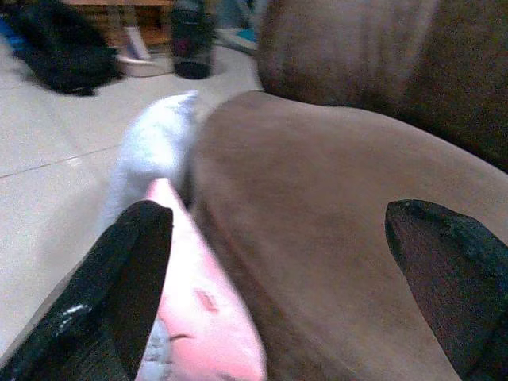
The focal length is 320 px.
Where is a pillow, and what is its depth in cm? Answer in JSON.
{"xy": [452, 261], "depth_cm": 7.0}
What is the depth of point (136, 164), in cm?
46.8
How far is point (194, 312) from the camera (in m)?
0.31
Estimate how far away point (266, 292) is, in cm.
35.5
